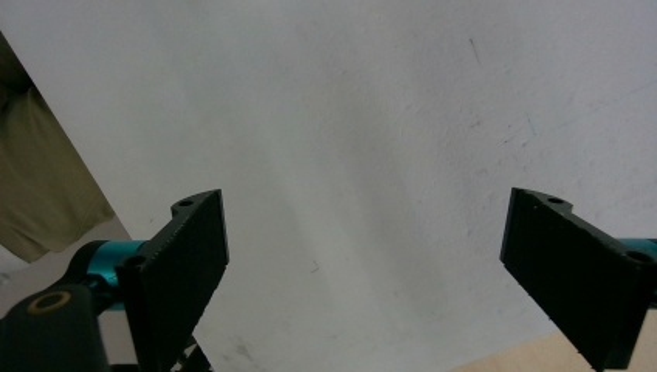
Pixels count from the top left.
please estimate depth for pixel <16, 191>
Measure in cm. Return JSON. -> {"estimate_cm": 33.8}
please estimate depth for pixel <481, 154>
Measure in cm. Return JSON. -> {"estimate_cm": 19.4}
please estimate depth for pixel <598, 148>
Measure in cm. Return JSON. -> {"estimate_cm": 18.9}
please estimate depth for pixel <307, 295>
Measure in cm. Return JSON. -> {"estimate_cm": 21.9}
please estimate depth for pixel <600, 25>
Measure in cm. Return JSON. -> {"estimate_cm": 17.7}
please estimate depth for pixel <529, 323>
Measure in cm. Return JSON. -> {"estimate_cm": 21.3}
